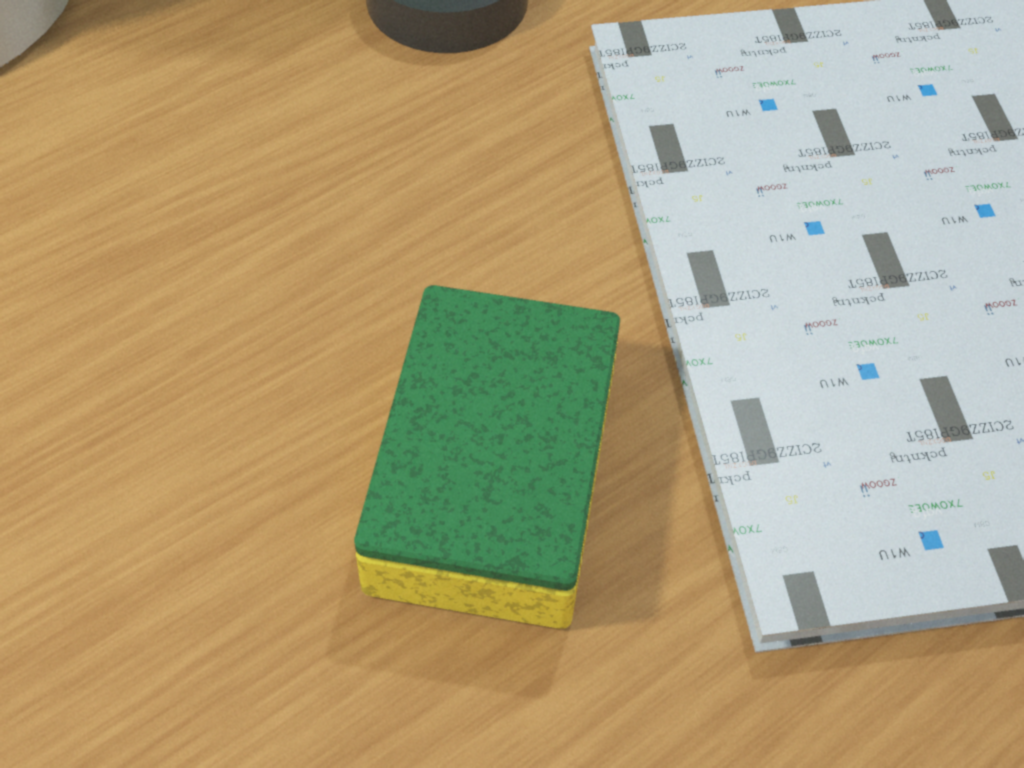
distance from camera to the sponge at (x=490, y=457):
36.9 centimetres
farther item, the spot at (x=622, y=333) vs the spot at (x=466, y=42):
the spot at (x=466, y=42)
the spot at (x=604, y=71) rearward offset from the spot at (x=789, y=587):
11.8 centimetres
